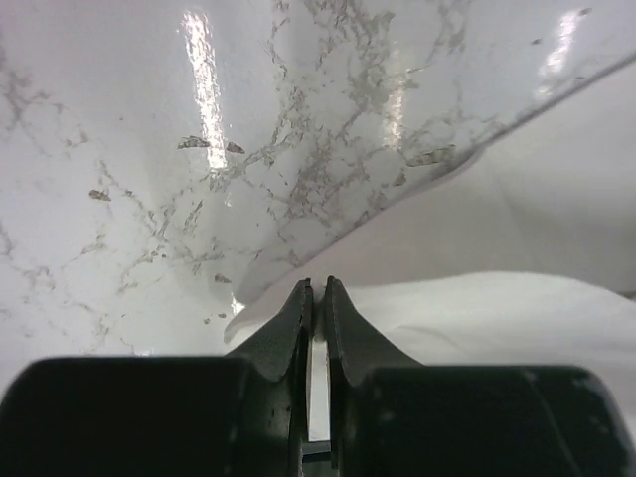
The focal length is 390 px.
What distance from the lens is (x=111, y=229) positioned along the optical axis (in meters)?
0.222

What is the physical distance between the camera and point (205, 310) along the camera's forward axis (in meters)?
0.266

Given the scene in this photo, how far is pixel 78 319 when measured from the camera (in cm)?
26.0

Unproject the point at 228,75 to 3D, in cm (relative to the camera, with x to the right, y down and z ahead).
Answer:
(-4.5, -7.7, 18.0)

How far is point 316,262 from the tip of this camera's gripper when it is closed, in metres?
0.099

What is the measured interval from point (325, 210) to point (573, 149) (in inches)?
5.72

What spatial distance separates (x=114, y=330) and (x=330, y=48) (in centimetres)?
23.1

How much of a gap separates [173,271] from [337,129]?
0.441 ft

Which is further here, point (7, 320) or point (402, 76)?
point (7, 320)

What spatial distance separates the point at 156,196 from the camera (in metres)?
0.213

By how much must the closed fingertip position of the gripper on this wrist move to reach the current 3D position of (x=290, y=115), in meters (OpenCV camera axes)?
(-0.015, -0.080, 0.045)

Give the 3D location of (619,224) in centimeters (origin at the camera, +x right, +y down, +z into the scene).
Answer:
(19.5, -1.0, 25.4)

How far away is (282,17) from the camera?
0.168 metres

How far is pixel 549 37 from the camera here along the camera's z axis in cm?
18.3

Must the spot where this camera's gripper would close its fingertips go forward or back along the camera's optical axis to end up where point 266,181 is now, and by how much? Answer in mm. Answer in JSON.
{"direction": "forward", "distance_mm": 64}

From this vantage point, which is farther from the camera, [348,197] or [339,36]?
[348,197]

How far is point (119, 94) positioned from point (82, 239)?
0.303 feet

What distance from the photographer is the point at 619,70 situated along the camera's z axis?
19.5cm

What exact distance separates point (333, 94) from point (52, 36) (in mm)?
125

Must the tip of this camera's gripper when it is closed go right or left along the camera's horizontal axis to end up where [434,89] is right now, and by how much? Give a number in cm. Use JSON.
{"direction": "right", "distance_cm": 5.7}

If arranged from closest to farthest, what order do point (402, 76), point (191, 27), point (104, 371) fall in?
point (104, 371)
point (191, 27)
point (402, 76)

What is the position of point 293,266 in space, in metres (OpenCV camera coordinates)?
(-0.019, 0.017, 0.251)

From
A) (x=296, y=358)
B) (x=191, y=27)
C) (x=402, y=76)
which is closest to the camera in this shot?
(x=296, y=358)

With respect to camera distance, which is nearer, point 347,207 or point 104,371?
point 104,371

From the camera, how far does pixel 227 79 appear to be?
181 mm

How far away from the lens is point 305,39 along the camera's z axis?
6.86 inches

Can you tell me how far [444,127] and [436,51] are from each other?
0.039m
